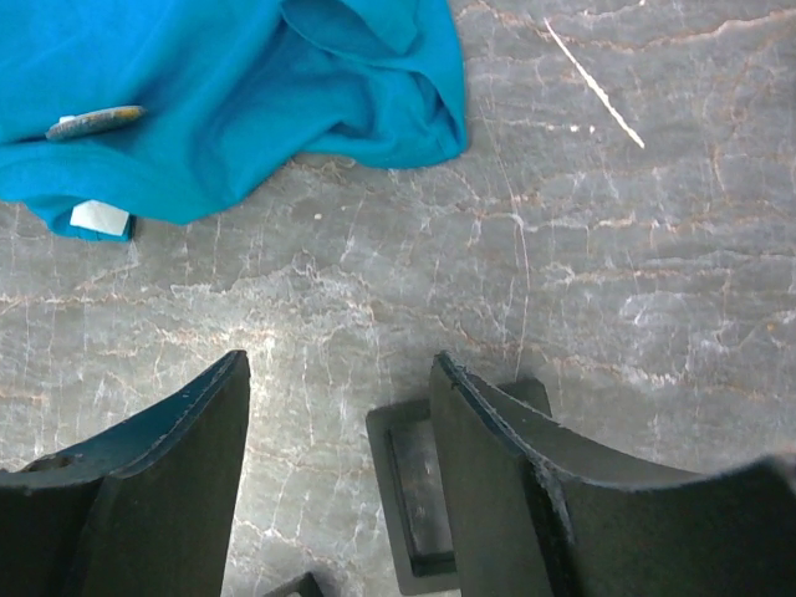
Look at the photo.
Tell me the gap between the fingertips and the cloth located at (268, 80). (in centimetres) Digits only.
=> 15.1
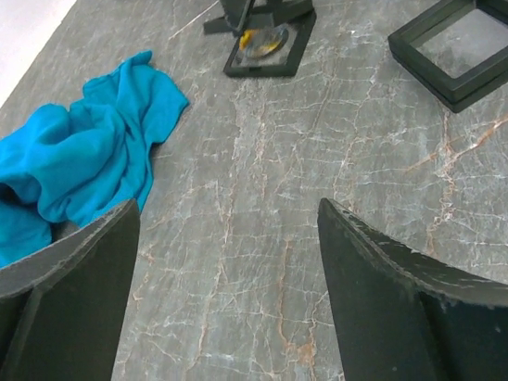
Tell me the gap between the fingertips and the cloth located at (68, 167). (in centimetres) Digits only.
=> 20.1
